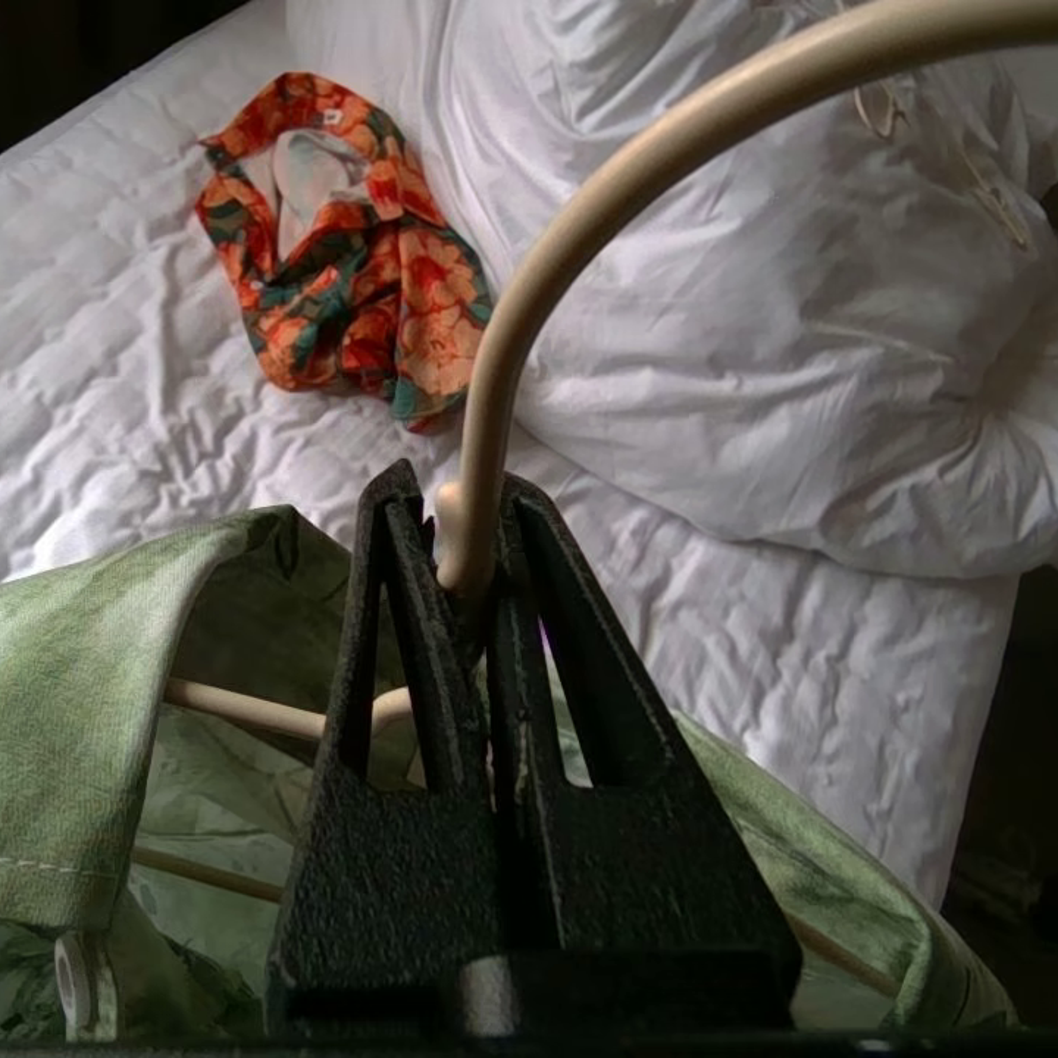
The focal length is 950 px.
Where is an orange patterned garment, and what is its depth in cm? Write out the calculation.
Pixel: (354, 269)
Edges: (244, 319), (434, 204)
Span in the image = sqrt((434 - 244)^2 + (319 - 204)^2) = 222 px
Real span: about 22.2 cm
Distance from the camera = focal length * real span / span in the image = 950 * 22.2 / 222 = 95.0 cm
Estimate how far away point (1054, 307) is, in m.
1.076
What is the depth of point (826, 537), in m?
0.916
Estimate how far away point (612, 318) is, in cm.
87.3
